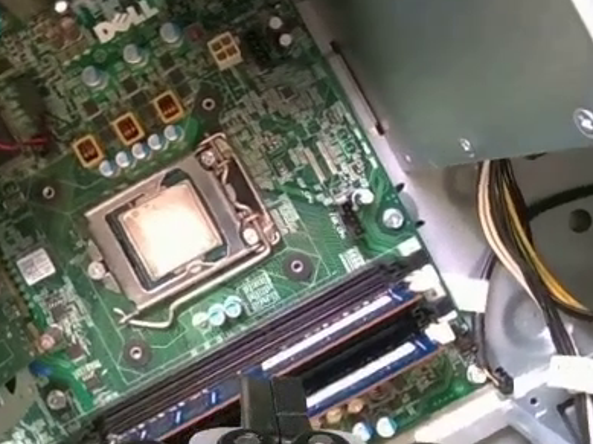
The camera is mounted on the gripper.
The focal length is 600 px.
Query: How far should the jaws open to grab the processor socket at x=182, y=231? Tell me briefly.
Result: About 2.7 inches.
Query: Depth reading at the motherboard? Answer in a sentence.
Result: The motherboard sits about 9.6 inches away.
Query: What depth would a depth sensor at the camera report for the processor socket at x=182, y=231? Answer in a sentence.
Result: I'd say 9.5 inches.
